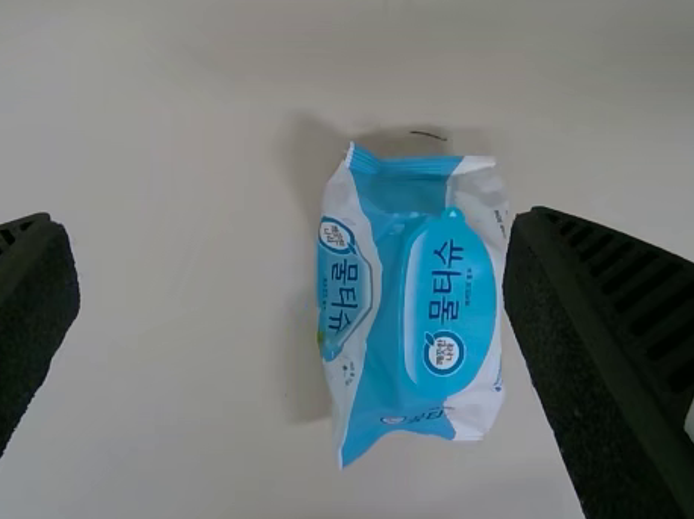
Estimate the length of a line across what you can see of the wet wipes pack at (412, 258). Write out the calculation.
Actual span ≈ 12.8 cm
Opposite edges: (412, 159), (412, 430)
Span in pixels = 430 - 159 = 271 px
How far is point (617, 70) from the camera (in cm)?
37.4
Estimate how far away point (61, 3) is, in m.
0.258
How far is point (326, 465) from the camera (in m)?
0.292
